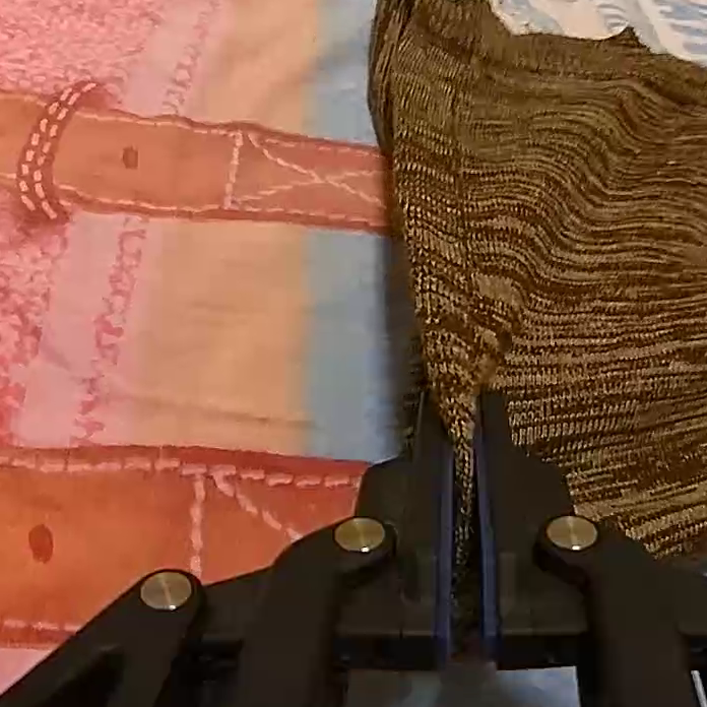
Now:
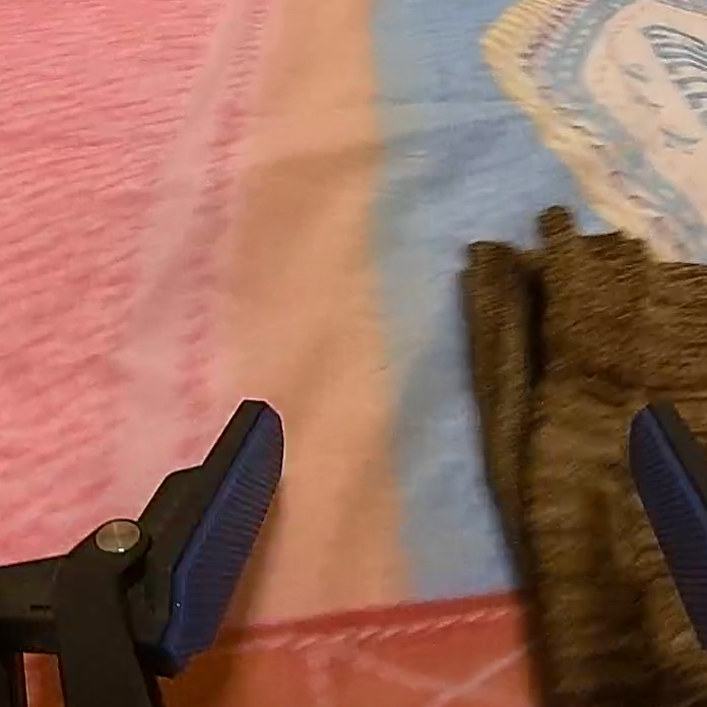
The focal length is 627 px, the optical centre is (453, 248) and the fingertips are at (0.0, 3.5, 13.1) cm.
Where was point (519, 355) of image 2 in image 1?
[396, 30]
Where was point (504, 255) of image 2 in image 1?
out of view
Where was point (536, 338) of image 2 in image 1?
[407, 23]
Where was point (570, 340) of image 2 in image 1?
[430, 27]
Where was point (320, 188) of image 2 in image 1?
out of view
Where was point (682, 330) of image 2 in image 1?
[517, 48]
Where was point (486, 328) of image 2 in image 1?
[380, 22]
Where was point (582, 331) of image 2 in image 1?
[440, 26]
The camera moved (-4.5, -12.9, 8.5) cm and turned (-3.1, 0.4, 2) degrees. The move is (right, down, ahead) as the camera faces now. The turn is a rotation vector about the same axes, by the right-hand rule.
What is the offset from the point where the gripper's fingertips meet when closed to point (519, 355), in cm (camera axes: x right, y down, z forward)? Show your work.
Same point in image 1: (396, 30)
Lens distortion: small
With the camera's turn undone = (396, 30) rotated by (3.1, -0.4, -2) degrees = (382, -7)
Shift in y = -7 - 355 = -362 px
Pixels from centre = -7 - 248 = -255 px
Depth = (focal length * move down - pixels from centre * move ahead) / shift = (627 * (-12.9) - (-255) * 8.5) / (-362) = (-8088.3 - (-2167.5)) / (-362) = -5920.8 / (-362) = 16.4 cm
Right of the camera = (x - centre x) * depth / focal length = (519 - 453) * 16.4 / 627 = 1.7 cm
Down from the camera = (y - centre y) * depth / focal length = (355 - 248) * 16.4 / 627 = 2.8 cm
From the fingertips = (right, down, depth) - fingertips = (1.7, 2.8, 16.4) - (0.0, 3.5, 13.1) = (1.7, -0.7, 3.3) cm
Between the fingers? no
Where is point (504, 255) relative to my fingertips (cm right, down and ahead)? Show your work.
Same point in image 1: out of view, so can't triangulate
Depth: about 16.7 cm
Right of the camera = (x - centre x) * depth / focal length = (504 - 453) * 16.7 / 627 = 1.4 cm
Down from the camera = (y - centre y) * depth / focal length = (255 - 248) * 16.7 / 627 = 0.2 cm
From the fingertips = (right, down, depth) - fingertips = (1.4, 0.2, 16.7) - (0.0, 3.5, 13.1) = (1.4, -3.3, 3.6) cm
Between the fingers? no
